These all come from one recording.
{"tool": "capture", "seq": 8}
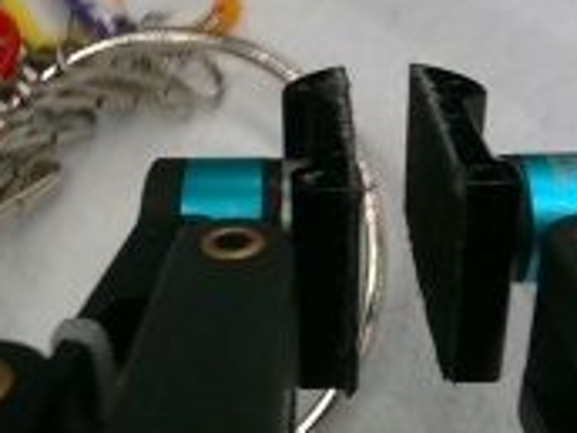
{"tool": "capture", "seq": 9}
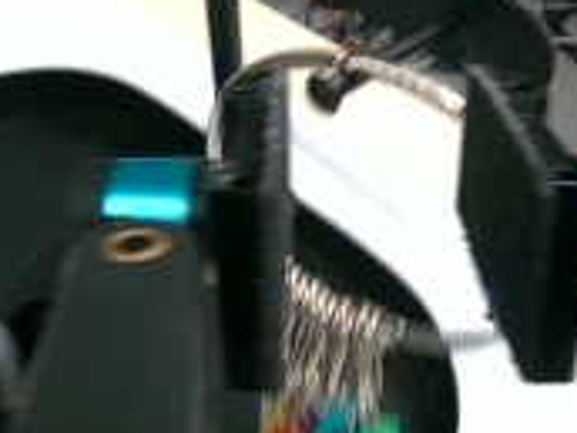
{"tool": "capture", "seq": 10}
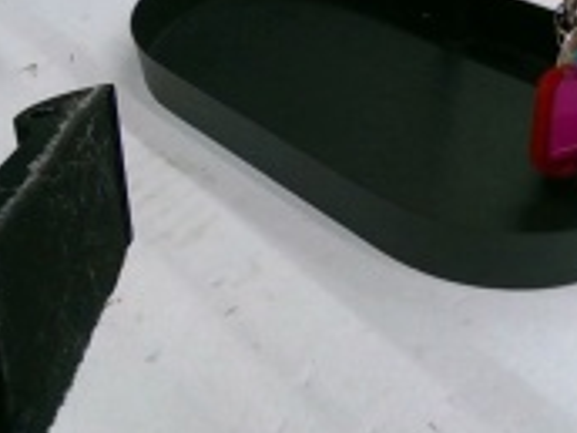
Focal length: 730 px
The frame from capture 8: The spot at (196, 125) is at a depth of 165 mm.
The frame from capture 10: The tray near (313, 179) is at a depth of 294 mm.
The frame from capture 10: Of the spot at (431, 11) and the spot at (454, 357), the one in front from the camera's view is the spot at (454, 357).
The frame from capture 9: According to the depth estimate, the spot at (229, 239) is 86 mm from the camera.
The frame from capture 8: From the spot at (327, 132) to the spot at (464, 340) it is 32 mm.
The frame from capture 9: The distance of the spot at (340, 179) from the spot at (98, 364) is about 314 mm.
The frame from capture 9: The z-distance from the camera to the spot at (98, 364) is 62 mm.
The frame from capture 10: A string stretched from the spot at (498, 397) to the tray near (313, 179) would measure 110 mm.
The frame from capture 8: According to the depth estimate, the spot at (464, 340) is 90 mm from the camera.
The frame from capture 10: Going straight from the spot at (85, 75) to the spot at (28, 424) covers 347 mm.
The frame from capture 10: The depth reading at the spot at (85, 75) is 404 mm.
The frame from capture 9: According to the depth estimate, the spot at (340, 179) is 371 mm from the camera.
